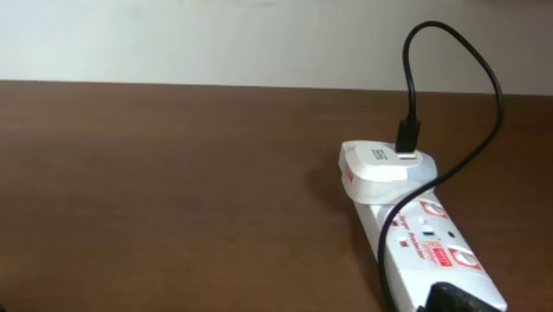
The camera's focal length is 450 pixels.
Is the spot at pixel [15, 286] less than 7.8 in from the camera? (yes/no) no
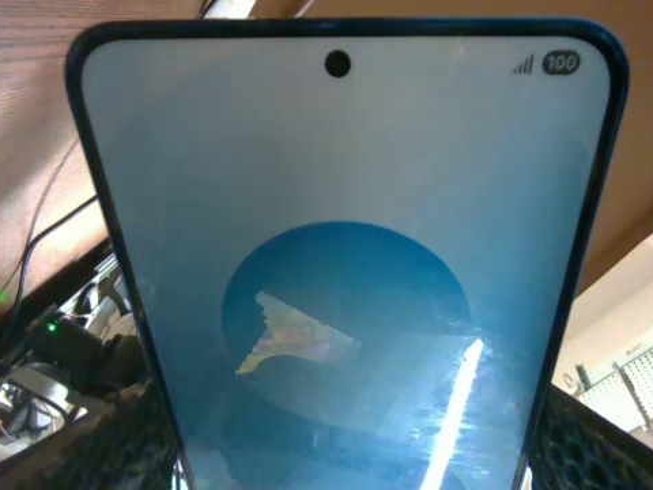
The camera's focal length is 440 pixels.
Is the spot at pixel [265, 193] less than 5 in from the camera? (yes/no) yes
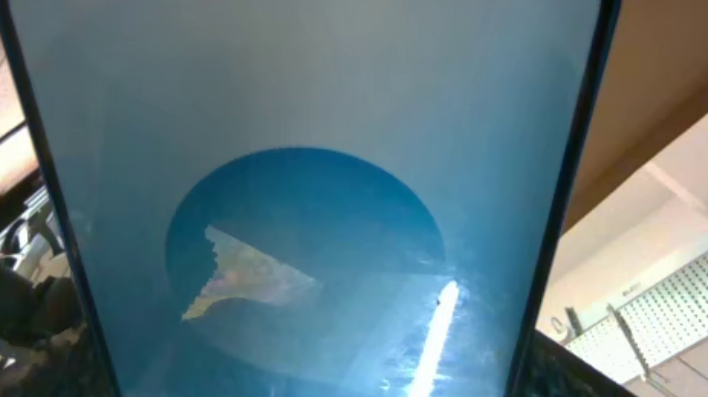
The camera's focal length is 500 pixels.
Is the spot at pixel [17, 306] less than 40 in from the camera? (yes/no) yes
